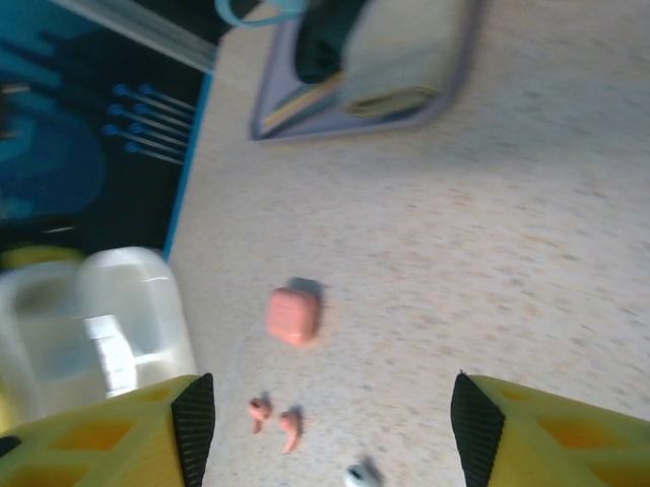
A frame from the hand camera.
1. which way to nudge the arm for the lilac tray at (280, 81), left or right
left
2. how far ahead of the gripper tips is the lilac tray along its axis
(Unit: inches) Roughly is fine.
17
